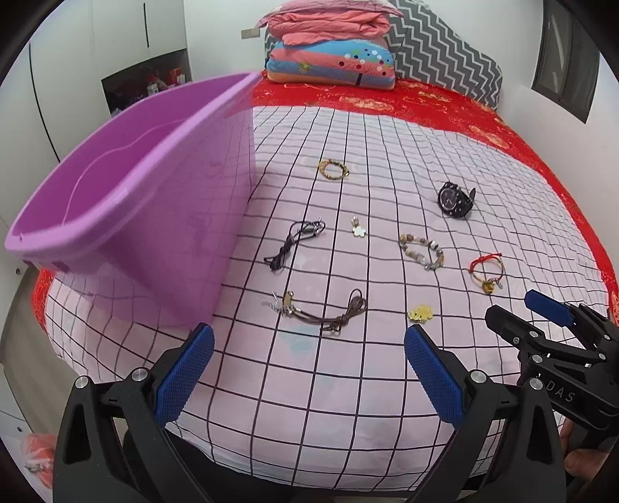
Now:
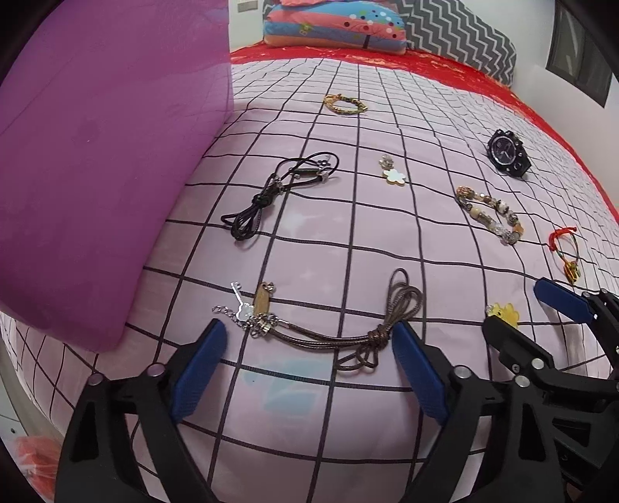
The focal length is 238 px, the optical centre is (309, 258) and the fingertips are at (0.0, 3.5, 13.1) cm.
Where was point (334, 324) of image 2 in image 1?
[321, 311]
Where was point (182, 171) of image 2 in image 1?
[233, 226]
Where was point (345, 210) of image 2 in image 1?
[328, 254]
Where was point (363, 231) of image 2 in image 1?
[336, 266]
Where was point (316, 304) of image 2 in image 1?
[312, 301]
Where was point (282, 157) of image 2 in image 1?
[293, 220]
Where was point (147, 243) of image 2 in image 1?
[221, 271]
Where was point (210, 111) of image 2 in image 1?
[240, 174]
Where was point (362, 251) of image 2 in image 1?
[335, 277]
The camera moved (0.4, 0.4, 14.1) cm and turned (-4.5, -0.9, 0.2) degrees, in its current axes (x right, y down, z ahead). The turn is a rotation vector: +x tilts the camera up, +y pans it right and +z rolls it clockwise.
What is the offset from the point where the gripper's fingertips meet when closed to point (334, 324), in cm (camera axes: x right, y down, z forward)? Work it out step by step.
Same point in image 1: (321, 311)
Lens distortion: small
Corrected for the turn = (321, 311) rotated by (4.5, 0.9, -0.2) degrees = (325, 292)
Shift in y = 292 - 324 = -32 px
Pixels from centre = 292 - 258 = 34 px
Depth = (focal length · move down - pixels from centre · move ahead) / shift = (238 · 0.4 - 34 · 14.1) / (-32) = (95.2 - 479.4) / (-32) = -384.2 / (-32) = 12.0 cm
Right of the camera = (x - centre x) · depth / focal length = (334 - 309) · 12.0 / 238 = 1.3 cm
Down from the camera = (y - centre y) · depth / focal length = (324 - 258) · 12.0 / 238 = 3.3 cm
Offset = (right, down, depth) - fingertips = (1.3, 3.3, 12.0) - (0.0, 3.5, 13.1) = (1.3, -0.2, -1.1) cm
Between the fingers? yes
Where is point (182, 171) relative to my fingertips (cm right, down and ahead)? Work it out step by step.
Same point in image 1: (233, 226)
Lens distortion: too large to triangulate
Estimated depth ≈ 15.5 cm
Right of the camera ≈ -9.8 cm
Down from the camera ≈ -6.7 cm
Offset = (right, down, depth) - fingertips = (-9.8, -6.7, 15.5) - (0.0, 3.5, 13.1) = (-9.8, -10.2, 2.4) cm
Between the fingers? no
